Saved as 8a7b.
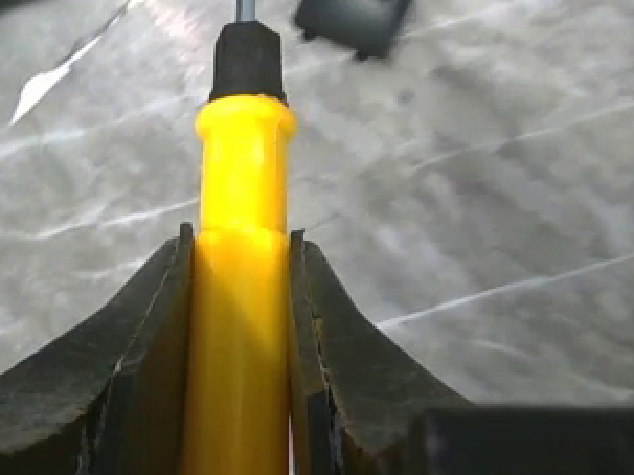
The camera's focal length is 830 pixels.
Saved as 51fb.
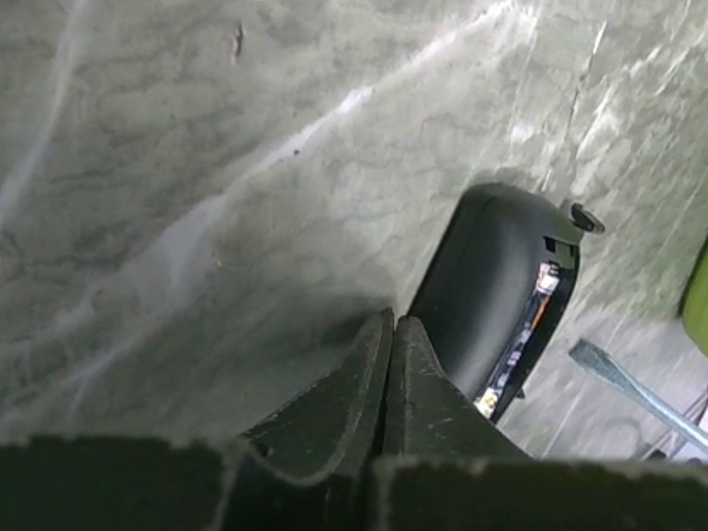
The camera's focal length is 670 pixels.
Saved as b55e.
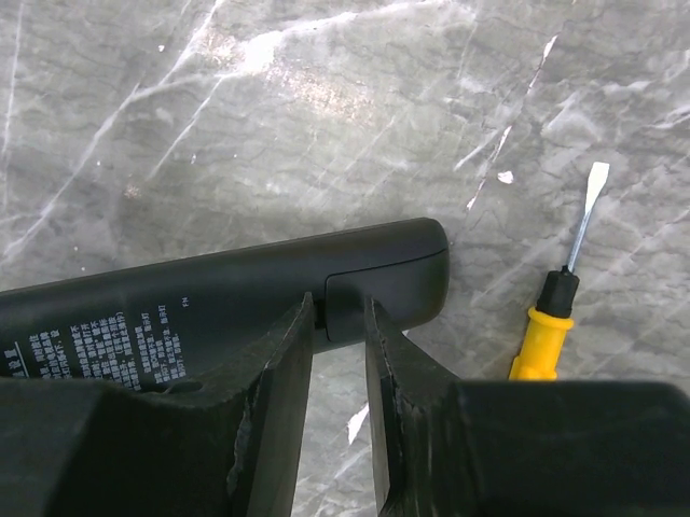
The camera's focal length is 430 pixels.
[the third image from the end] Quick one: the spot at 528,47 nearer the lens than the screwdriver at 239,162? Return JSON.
{"estimate": false}

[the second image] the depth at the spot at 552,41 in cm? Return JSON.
{"estimate_cm": 15.2}

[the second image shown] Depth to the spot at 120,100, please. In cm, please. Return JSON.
{"estimate_cm": 8.7}

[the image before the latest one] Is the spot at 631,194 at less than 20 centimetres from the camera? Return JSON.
{"estimate": false}

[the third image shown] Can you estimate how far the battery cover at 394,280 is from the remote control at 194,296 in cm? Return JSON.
{"estimate_cm": 7.1}

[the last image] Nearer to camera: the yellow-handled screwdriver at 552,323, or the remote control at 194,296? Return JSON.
{"estimate": "remote control"}

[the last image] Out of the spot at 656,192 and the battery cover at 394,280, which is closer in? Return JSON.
{"estimate": "battery cover at 394,280"}

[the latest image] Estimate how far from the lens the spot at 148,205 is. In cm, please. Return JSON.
{"estimate_cm": 20.3}

